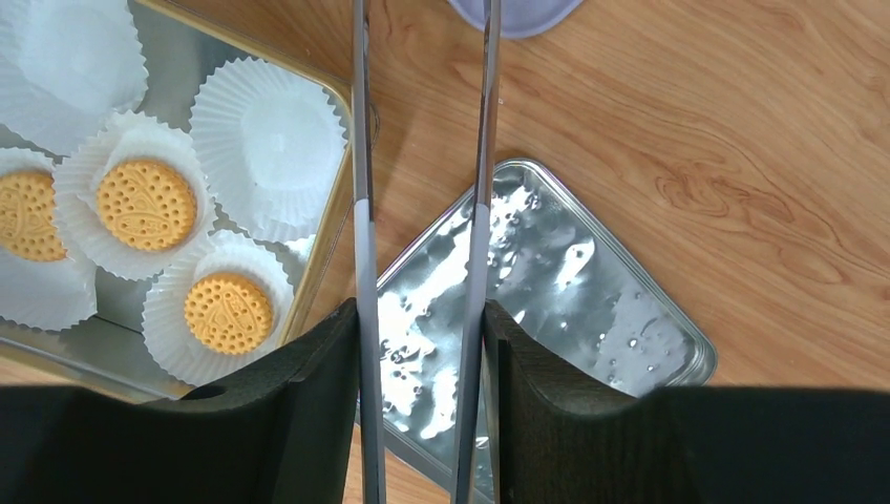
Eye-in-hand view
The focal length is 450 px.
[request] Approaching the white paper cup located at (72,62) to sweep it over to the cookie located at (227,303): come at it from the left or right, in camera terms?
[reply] left
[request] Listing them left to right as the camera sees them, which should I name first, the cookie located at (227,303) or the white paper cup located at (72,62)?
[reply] the white paper cup
